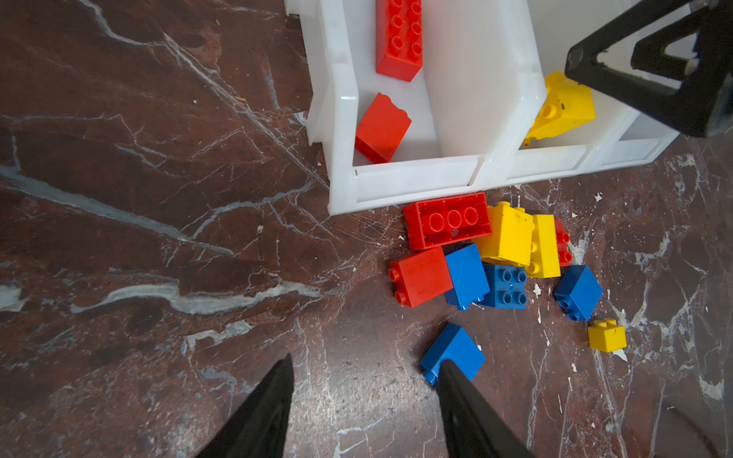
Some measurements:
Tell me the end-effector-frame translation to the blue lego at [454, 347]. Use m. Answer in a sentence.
The hand-frame displacement from the fingertips to the blue lego at [454, 347] is 0.067 m right, 0.071 m down and 0.070 m forward.
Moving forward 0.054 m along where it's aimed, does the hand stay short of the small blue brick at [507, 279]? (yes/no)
yes
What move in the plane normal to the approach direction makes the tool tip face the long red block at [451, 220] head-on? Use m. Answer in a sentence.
Depth aside, aligning with the long red block at [451, 220] needs a move of 0.069 m right and 0.003 m up.
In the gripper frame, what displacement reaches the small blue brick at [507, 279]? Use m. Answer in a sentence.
In the gripper frame, the offset from the fingertips to the small blue brick at [507, 279] is 0.116 m right, 0.039 m down and 0.104 m forward.
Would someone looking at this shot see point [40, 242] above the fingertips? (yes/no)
Yes.
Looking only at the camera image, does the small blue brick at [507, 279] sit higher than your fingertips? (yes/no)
Yes.
